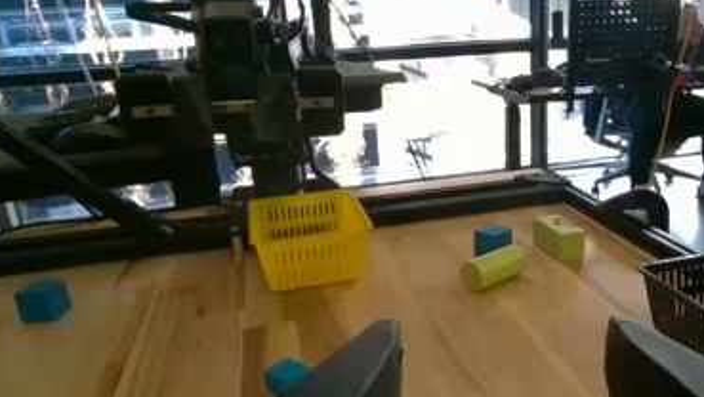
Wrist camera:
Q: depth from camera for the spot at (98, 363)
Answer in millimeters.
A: Approximately 513 mm.
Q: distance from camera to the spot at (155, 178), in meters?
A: Approximately 1.060 m.
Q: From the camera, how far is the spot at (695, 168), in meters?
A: Approximately 3.435 m.
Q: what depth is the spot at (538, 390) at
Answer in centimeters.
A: Approximately 40.6 cm.
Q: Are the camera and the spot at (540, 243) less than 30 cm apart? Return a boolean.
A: False
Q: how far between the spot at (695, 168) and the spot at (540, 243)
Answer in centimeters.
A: Approximately 333.6 cm.
